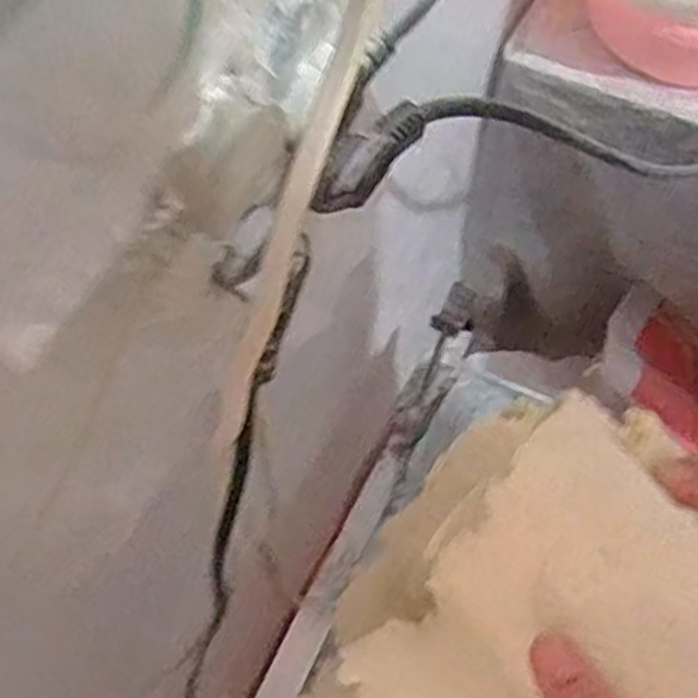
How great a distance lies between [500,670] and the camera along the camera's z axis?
336 mm

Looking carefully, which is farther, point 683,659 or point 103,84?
point 683,659

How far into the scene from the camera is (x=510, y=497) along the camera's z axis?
34.8 centimetres

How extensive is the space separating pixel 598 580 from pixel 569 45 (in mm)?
613

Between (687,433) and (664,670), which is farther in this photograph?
(687,433)

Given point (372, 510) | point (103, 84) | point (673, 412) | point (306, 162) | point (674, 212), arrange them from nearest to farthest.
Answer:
point (103, 84), point (306, 162), point (372, 510), point (674, 212), point (673, 412)

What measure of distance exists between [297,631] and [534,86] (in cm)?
53.7

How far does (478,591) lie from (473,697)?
42 mm

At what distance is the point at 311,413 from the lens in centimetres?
79.6

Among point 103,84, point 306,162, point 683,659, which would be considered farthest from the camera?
point 683,659

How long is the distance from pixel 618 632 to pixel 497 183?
29.38 inches

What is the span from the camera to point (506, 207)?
1027 mm

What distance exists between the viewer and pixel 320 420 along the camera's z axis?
0.81 metres

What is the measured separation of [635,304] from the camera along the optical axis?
1097mm

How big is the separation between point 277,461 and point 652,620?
0.51 m

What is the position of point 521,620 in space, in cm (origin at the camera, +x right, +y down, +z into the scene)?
(7.2, 11.2, 33.9)

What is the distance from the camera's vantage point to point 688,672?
1.010 ft

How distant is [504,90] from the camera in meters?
0.79

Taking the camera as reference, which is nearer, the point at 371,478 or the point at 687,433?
the point at 371,478

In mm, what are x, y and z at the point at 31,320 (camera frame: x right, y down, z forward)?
(-76, -7, 199)

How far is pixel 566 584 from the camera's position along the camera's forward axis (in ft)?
1.10

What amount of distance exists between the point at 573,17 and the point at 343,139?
559 mm

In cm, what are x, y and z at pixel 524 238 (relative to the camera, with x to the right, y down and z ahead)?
(22.7, -14.3, 106.6)
